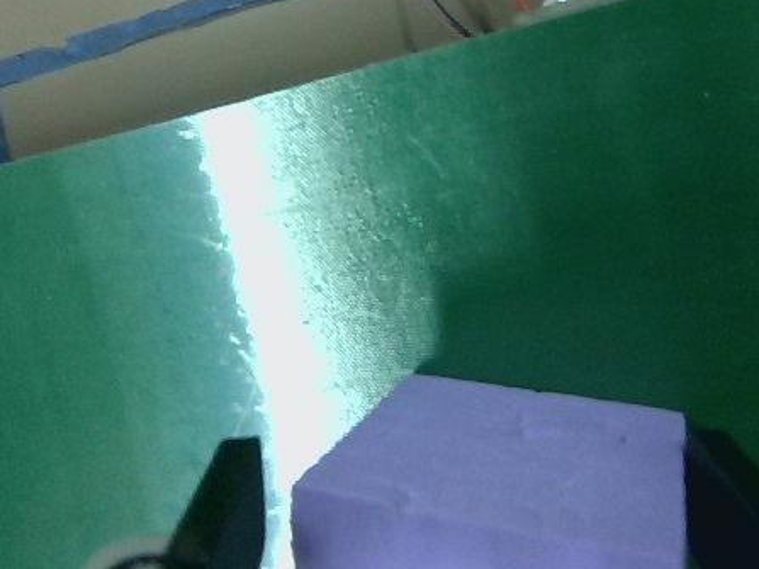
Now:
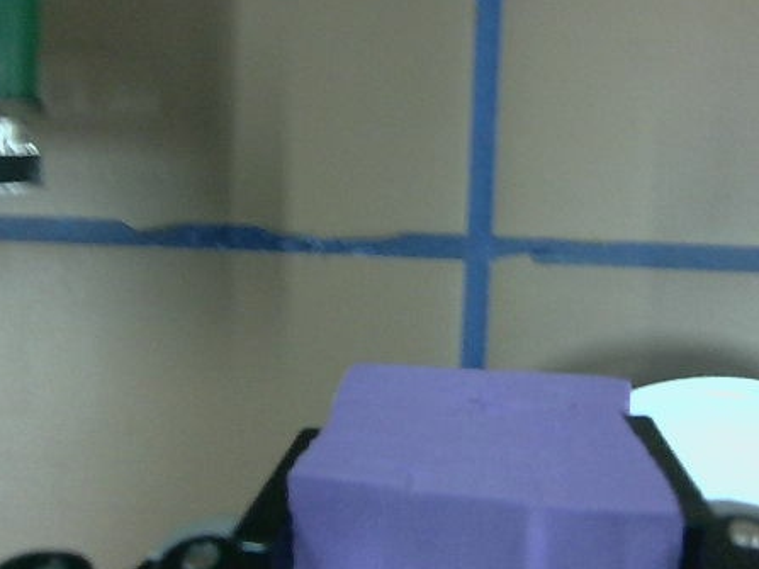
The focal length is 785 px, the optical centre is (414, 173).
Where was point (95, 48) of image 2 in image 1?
out of view
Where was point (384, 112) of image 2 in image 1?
out of view
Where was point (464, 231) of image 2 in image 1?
out of view
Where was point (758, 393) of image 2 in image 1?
out of view
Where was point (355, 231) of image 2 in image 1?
out of view
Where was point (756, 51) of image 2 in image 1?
out of view
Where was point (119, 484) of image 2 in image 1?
out of view
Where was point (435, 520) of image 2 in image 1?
moved
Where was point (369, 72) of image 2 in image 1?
out of view
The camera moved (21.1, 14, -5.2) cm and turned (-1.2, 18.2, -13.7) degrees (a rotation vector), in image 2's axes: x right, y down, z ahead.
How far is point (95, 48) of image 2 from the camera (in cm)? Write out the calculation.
Same point in image 1: out of view, so can't triangulate
Estimated depth ≈ 29.4 cm
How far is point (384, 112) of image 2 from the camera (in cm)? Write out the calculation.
Same point in image 1: out of view, so can't triangulate
Estimated depth ≈ 29.4 cm
